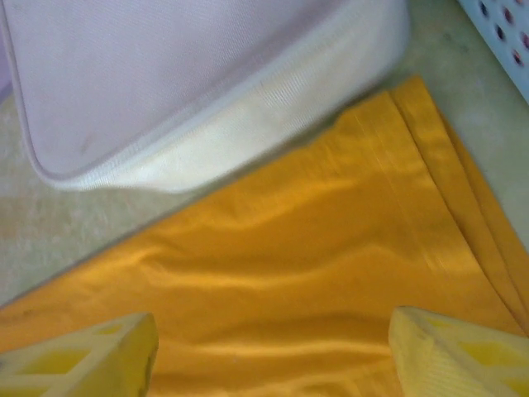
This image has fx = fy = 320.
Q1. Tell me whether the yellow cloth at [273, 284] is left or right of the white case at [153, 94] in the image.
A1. right

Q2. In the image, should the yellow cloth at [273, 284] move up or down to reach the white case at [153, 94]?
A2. up

